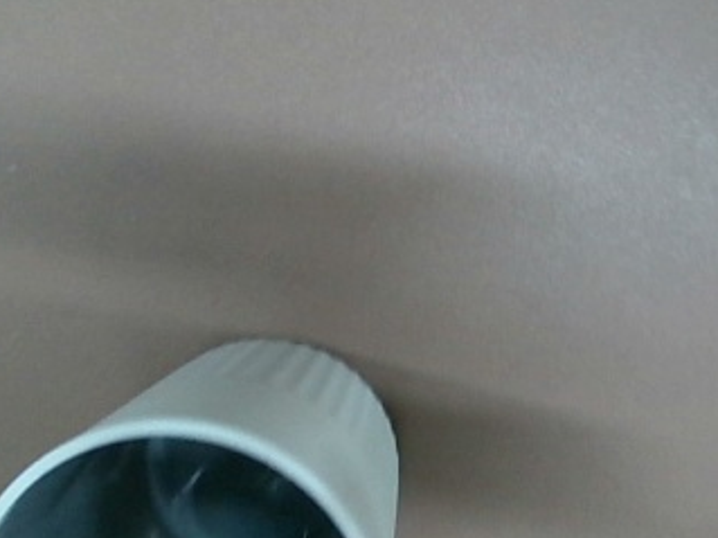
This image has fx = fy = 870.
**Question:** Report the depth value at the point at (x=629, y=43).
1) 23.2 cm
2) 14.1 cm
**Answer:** 1) 23.2 cm

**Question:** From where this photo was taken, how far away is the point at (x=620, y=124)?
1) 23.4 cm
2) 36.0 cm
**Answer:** 1) 23.4 cm

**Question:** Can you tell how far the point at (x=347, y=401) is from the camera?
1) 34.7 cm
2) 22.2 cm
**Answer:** 2) 22.2 cm

